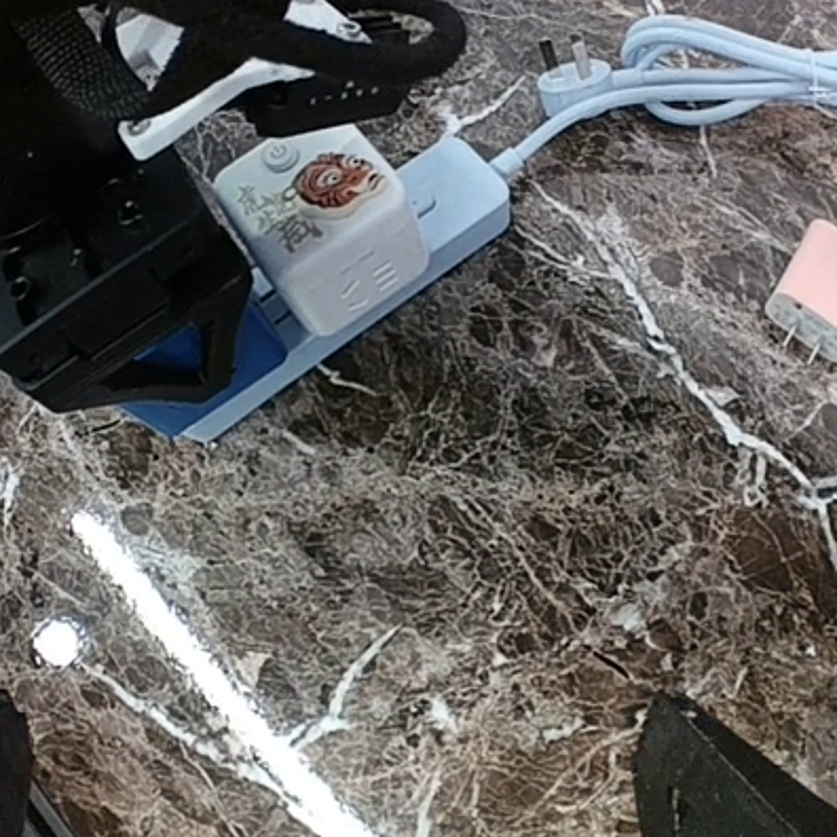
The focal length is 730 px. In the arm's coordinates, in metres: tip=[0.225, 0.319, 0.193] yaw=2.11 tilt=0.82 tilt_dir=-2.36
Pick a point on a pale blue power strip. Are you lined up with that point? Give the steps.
Pale blue power strip: at (459, 193)
Going straight down, the gripper lands at: (455, 666)
Error right in the image ≈ 0.014 m
Error up in the image ≈ 0.187 m
Image right, in the arm's axes = (cos(yaw), sin(yaw)) = (cos(2.11), sin(2.11)) = (-0.513, 0.858)
Image up, in the arm's axes = (-sin(yaw), cos(yaw)) = (-0.858, -0.513)
Move = error right * image right + error up * image up = 0.014 * (-0.513, 0.858) + 0.187 * (-0.858, -0.513) = (-0.168, -0.084) m
Goal = tip + move = (0.225, 0.319) + (-0.168, -0.084) = (0.057, 0.235) m
Length of the move = sqrt((-0.168)^2 + (-0.084)^2) = 0.188 m
Lined up (within 0.02 m)? 0.188 >= 0.02, so no
